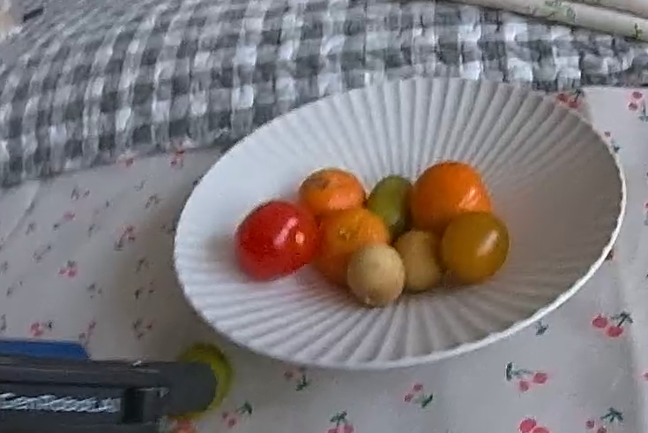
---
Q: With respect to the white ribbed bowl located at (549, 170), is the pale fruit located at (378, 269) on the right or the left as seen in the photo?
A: Left.
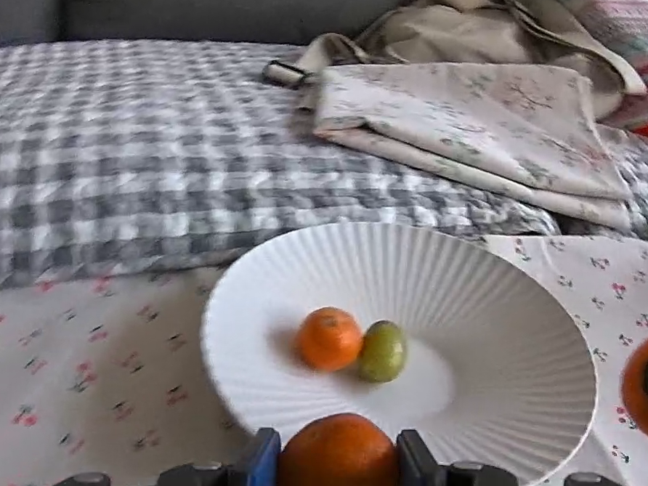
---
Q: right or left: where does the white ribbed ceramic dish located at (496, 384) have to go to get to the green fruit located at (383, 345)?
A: Left.
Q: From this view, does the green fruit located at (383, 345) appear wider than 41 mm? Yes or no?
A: No.
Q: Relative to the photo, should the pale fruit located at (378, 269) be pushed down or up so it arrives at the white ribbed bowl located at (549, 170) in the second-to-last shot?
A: Up.
